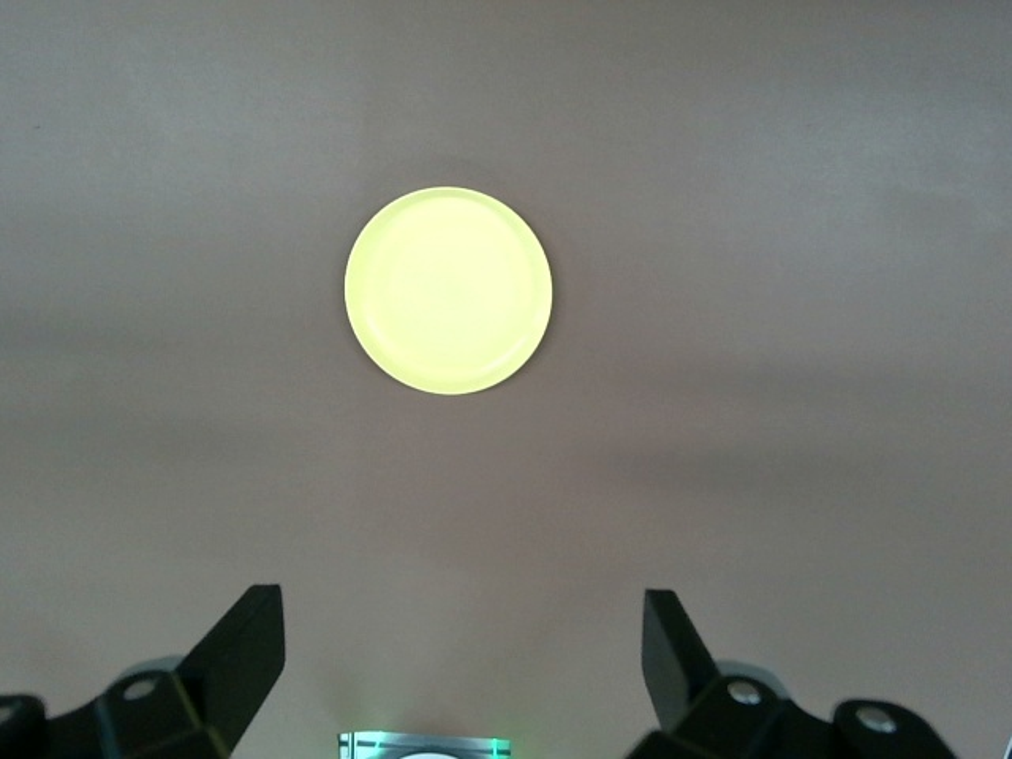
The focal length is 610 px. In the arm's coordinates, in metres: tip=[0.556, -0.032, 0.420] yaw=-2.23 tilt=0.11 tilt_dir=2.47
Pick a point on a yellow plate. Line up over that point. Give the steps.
Yellow plate: pixel (448, 277)
Spot straight below the gripper: (493, 343)
Offset right in the picture ≈ -0.039 m
Offset up in the picture ≈ 0.062 m
Picture right, in the arm's axes = (cos(yaw), sin(yaw)) = (cos(-2.23), sin(-2.23)) = (-0.612, -0.790)
Picture up, in the arm's axes = (-sin(yaw), cos(yaw)) = (0.790, -0.612)
Move = offset right × picture right + offset up × picture up = -0.039 × (-0.612, -0.790) + 0.062 × (0.790, -0.612) = (0.073, -0.007) m
New position = tip + move = (0.556, -0.032) + (0.073, -0.007) = (0.629, -0.039) m
Distance to move = √(0.073² + (-0.007)²) = 0.073 m
Lined up to begin with (within 0.02 m)? 0.073 ≥ 0.02, so no
